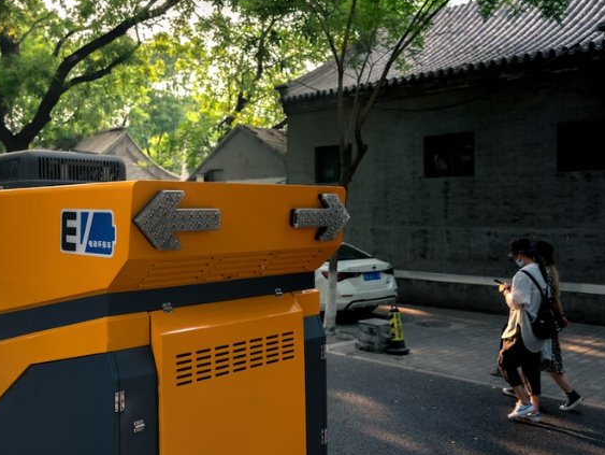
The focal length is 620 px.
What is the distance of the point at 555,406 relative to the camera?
278 inches

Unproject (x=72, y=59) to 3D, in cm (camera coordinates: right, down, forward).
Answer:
(-676, -493, 1802)

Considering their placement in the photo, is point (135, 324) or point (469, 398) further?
point (469, 398)

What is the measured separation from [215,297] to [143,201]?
720 mm

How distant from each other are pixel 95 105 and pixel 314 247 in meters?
25.6

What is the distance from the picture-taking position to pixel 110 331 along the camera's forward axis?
2.56 metres

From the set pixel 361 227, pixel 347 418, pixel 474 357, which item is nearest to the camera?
pixel 347 418

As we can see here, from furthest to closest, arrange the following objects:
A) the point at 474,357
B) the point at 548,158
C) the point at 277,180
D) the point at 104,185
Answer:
the point at 277,180 > the point at 548,158 > the point at 474,357 > the point at 104,185

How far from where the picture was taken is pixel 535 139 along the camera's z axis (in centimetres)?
1254

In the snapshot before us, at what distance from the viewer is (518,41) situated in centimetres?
1353

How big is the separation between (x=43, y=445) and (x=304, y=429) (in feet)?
4.39

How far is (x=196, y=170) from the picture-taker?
23.0 metres

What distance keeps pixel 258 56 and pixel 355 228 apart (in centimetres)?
672

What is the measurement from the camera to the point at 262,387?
314 cm

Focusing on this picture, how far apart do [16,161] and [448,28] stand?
47.6 ft

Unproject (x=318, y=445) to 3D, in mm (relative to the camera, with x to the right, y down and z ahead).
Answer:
(90, 1229, 3491)

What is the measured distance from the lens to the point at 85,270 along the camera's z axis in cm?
262

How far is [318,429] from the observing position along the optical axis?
3.50m

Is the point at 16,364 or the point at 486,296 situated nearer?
the point at 16,364

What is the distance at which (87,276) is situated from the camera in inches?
103

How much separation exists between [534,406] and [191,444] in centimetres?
481

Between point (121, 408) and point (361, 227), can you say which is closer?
point (121, 408)

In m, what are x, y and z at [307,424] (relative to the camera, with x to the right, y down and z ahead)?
(0.03, 1.09, 3.42)
